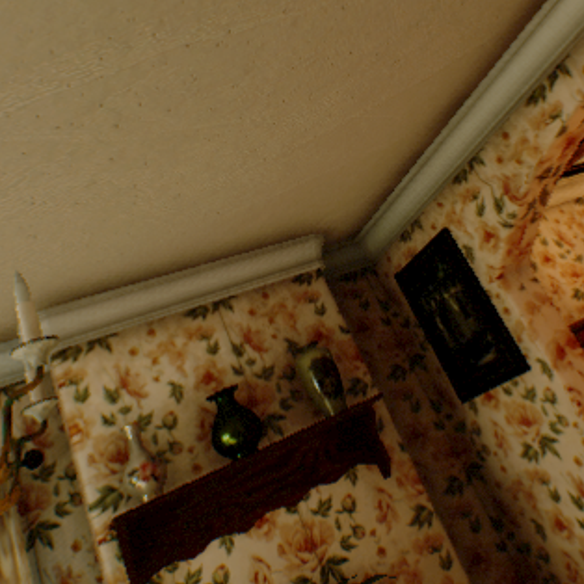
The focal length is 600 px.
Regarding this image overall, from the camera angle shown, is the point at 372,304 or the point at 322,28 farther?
the point at 372,304

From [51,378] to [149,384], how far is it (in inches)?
25.6

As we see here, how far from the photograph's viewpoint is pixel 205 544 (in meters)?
3.41

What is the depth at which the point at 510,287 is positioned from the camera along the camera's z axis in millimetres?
3669

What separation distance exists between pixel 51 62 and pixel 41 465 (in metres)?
2.53

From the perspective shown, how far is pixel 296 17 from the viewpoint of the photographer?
206cm

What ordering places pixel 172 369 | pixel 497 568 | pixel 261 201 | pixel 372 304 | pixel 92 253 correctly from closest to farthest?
pixel 92 253 < pixel 261 201 < pixel 172 369 < pixel 497 568 < pixel 372 304

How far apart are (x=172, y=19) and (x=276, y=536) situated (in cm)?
277

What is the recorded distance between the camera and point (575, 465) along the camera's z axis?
362 centimetres

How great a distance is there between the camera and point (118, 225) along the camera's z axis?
9.80ft

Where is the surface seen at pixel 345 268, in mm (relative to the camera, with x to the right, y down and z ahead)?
(421, -206, 4695)

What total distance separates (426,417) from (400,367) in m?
0.38

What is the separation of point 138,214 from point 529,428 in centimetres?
269

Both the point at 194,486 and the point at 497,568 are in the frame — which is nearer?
the point at 194,486

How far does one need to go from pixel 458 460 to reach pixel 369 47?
3069 millimetres

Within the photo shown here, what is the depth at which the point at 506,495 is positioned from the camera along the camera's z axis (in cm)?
426

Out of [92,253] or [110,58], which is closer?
[110,58]

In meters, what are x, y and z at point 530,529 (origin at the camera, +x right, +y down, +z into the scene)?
(1.55, 1.48, 4.15)

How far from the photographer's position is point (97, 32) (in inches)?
69.6

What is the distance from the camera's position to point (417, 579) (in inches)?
145

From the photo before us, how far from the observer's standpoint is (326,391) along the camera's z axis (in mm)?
3680

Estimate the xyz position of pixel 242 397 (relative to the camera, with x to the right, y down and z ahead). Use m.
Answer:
(-0.29, 0.59, 3.77)

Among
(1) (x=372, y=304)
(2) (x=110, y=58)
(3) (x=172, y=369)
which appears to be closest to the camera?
(2) (x=110, y=58)
